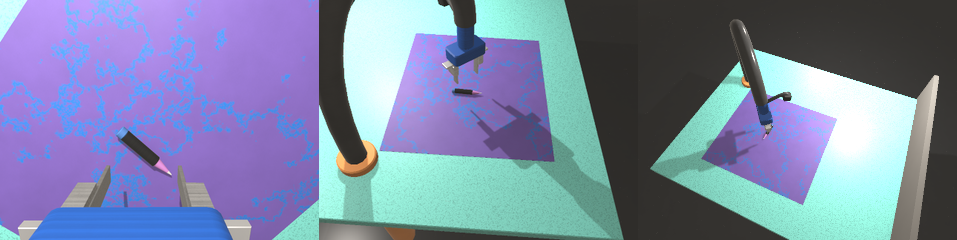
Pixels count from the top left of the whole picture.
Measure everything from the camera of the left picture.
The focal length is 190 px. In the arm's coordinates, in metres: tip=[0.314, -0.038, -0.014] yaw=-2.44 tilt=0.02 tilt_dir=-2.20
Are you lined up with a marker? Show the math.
Marker: at (141, 149)
Where the gripper would land: (145, 152)
Gap right in the image ≈ -0.005 m
Gap up in the image ≈ 0.005 m
Image right, in the arm's axes = (cos(yaw), sin(yaw)) = (cos(-2.44), sin(-2.44)) = (-0.764, -0.645)
Image up, in the arm's axes = (-sin(yaw), cos(yaw)) = (0.645, -0.764)
Move = gap right × image right + gap up × image up = -0.005 × (-0.764, -0.645) + 0.005 × (0.645, -0.764) = (0.007, -0.001) m
Target = tip + move = (0.314, -0.038) + (0.007, -0.001) = (0.321, -0.039) m
Distance to move = √(0.007² + (-0.001)²) = 0.007 m
Lined up (within 0.02 m)? 0.007 < 0.02, so yes
